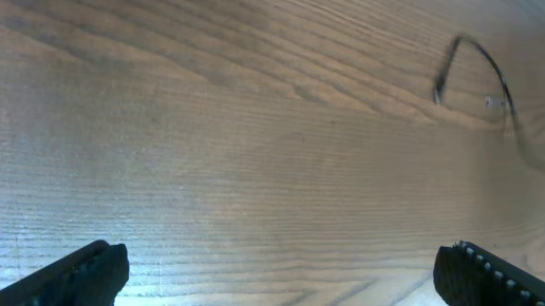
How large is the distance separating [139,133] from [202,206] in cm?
7.4

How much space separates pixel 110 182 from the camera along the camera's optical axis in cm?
24.3

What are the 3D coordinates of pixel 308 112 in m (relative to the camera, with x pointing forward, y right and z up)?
(0.320, 0.034, 0.038)

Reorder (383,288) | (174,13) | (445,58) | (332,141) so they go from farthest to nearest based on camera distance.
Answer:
(445,58)
(383,288)
(332,141)
(174,13)

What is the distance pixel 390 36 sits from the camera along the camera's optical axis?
36.6 cm

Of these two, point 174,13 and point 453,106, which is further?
point 453,106

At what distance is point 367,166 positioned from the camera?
0.36 metres

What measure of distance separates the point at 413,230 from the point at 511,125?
0.829 ft

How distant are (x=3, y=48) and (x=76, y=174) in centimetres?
8.8

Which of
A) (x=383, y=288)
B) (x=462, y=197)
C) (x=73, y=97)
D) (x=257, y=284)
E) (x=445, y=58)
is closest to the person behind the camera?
(x=73, y=97)

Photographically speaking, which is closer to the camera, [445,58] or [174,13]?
[174,13]

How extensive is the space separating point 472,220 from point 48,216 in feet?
1.57

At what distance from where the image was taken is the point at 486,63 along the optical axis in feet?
1.50

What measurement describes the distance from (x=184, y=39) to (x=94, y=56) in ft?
0.21

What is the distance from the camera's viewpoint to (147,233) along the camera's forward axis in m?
0.26

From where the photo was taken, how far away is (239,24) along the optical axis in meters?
0.28

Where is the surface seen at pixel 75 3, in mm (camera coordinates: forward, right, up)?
(226, -130, 99)

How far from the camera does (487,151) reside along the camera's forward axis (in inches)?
18.37

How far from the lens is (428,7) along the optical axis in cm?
39.4

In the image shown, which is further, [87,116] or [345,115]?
[345,115]

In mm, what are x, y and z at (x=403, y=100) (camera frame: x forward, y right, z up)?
(381, 149, 59)

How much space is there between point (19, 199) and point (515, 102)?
0.60 metres

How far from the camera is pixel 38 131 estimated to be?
22.2 centimetres
